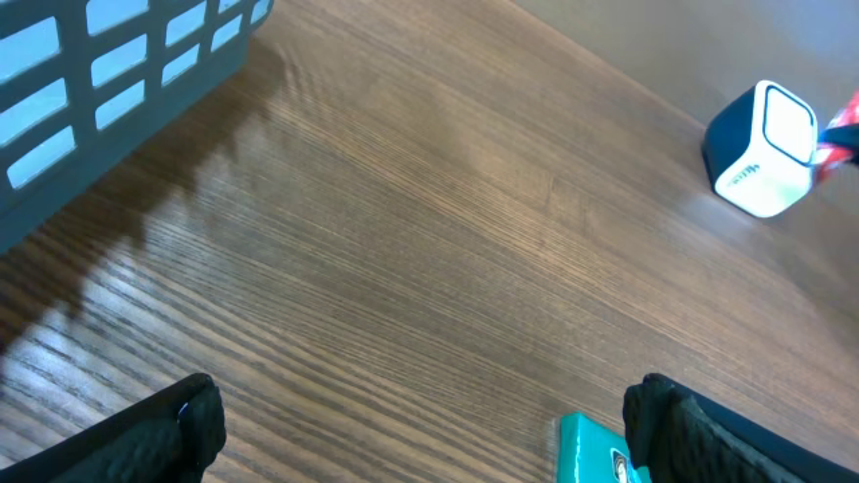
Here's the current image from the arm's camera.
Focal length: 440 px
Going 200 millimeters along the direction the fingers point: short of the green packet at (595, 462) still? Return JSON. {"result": false}
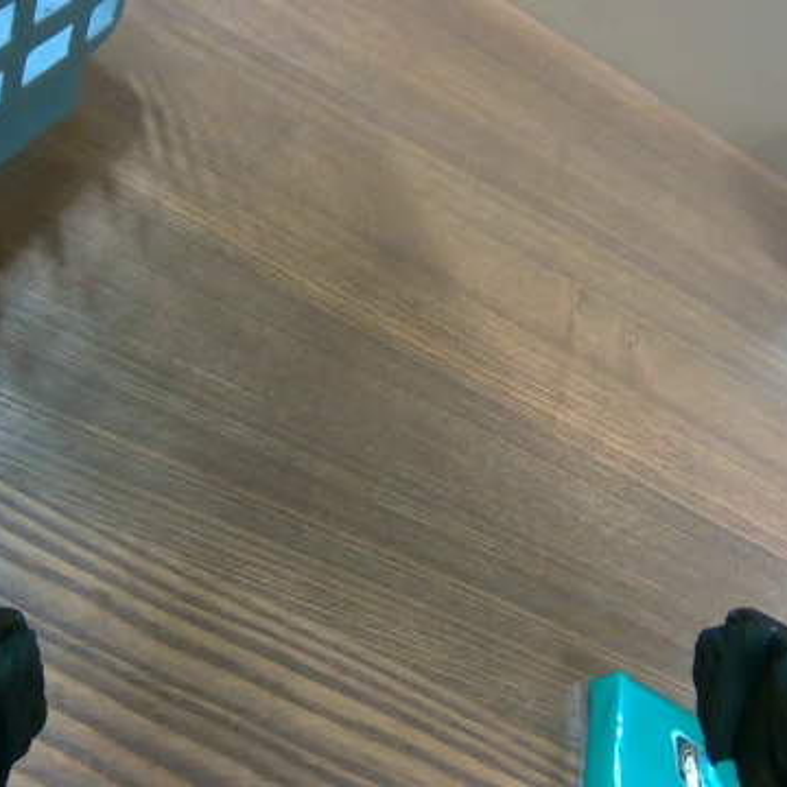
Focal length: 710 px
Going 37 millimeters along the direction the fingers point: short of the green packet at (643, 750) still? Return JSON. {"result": true}
